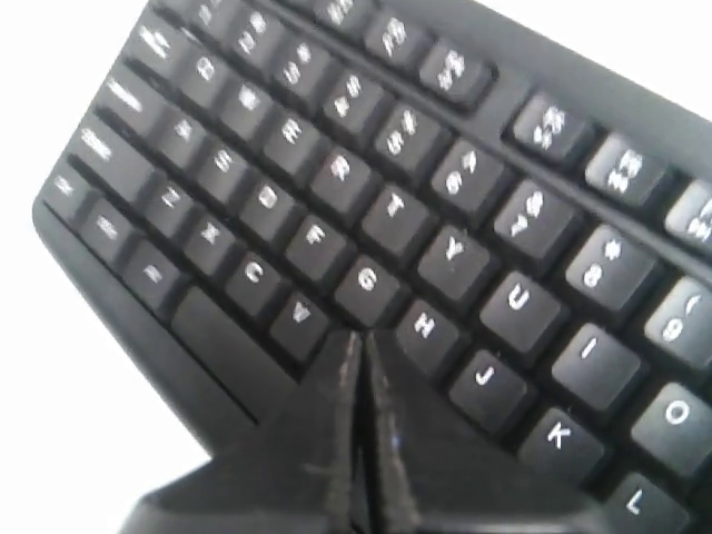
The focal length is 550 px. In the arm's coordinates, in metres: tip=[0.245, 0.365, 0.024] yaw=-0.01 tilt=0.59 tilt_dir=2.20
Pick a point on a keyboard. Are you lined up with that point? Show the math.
Keyboard: pixel (283, 172)
Spot straight below the gripper: (389, 386)
Error right in the picture ~ -0.034 m
Error up in the picture ~ 0.058 m
Picture right, in the arm's axes = (cos(yaw), sin(yaw)) = (cos(-0.01), sin(-0.01)) = (1.000, -0.010)
Picture up, in the arm's axes = (-sin(yaw), cos(yaw)) = (0.010, 1.000)
Move = error right * picture right + error up * picture up = -0.034 * (1.000, -0.010) + 0.058 * (0.010, 1.000) = (-0.033, 0.058) m
Target = tip + move = (0.245, 0.365) + (-0.033, 0.058) = (0.212, 0.423) m
Length of the move = sqrt((-0.033)**2 + 0.058**2) = 0.067 m
Lined up (within 0.02 m)? 0.067 >= 0.02, so no
